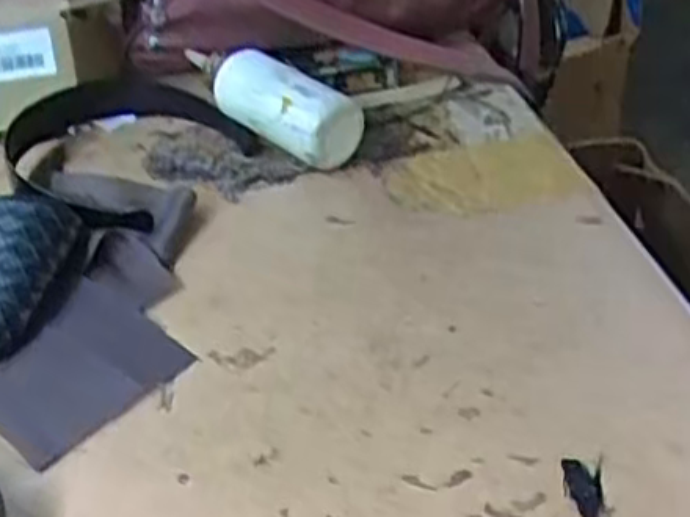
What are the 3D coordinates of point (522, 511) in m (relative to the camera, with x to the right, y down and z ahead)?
(0.069, 0.099, 0.387)

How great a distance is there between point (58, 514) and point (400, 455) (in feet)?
0.464

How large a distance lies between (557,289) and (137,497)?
0.221 m

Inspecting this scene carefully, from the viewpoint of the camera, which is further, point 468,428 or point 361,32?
point 361,32

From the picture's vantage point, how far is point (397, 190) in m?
0.561

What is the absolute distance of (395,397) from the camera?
43.8 centimetres

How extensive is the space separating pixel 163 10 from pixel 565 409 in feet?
1.213

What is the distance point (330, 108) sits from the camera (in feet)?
1.812

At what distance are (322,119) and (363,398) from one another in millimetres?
179

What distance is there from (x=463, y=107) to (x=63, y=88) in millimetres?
251

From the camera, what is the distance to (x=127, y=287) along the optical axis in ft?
1.648

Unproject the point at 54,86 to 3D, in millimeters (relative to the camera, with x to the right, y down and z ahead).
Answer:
(-182, -107, 610)

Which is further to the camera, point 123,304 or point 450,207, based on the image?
point 450,207

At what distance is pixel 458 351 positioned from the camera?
1.490 ft

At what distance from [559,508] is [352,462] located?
0.084 meters

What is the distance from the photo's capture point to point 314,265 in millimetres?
512

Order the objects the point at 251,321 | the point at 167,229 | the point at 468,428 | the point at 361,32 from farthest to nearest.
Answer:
the point at 361,32, the point at 167,229, the point at 251,321, the point at 468,428

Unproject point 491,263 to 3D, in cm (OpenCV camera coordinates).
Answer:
(7.4, 0.3, 50.0)

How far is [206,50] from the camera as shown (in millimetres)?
624

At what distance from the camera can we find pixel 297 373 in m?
0.452

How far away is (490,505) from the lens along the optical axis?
0.389 m

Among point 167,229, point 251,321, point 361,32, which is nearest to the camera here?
point 251,321

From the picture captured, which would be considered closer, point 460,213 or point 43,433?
point 43,433
